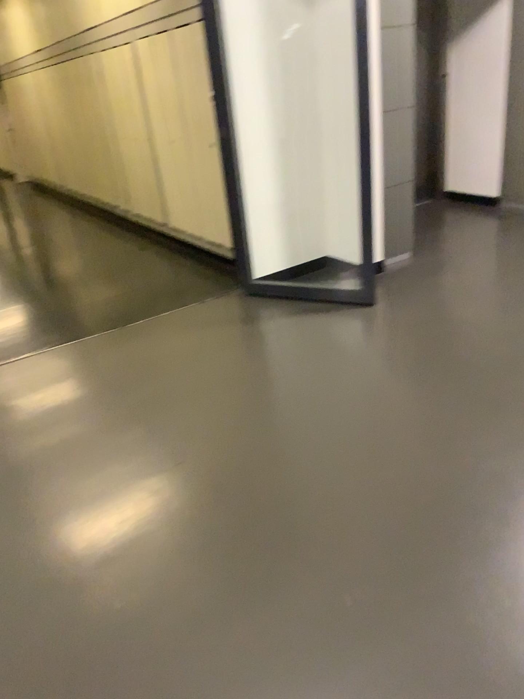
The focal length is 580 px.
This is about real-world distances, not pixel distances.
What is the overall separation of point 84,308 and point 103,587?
2701mm

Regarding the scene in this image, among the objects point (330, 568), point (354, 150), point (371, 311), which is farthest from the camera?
point (354, 150)

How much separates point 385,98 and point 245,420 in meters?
2.03

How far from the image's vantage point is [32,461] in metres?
2.54

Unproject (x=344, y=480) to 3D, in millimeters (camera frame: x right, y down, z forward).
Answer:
(317, 528, 2199)

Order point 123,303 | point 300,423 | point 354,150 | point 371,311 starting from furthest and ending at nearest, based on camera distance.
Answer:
point 123,303 → point 354,150 → point 371,311 → point 300,423

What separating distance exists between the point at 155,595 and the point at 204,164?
3.31 meters

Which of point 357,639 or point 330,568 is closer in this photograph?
point 357,639

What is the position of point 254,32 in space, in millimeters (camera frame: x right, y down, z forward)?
(-44, -1966, 3674)

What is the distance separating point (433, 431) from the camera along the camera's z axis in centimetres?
240

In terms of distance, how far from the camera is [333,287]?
4047 millimetres

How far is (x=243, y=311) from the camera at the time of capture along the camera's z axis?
3.85 meters

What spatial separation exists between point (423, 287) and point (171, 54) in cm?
251

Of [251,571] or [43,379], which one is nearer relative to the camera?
[251,571]

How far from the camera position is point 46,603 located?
1817 mm

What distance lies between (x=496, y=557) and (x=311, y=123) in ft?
10.2

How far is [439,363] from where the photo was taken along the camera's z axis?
2.89 metres

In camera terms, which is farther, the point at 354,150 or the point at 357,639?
the point at 354,150

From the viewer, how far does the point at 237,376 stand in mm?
3037

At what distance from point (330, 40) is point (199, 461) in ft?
9.30

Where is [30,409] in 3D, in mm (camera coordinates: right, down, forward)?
(-1187, 348, 2971)

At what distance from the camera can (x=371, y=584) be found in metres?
1.75

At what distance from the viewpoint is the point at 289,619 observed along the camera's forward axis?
1660mm
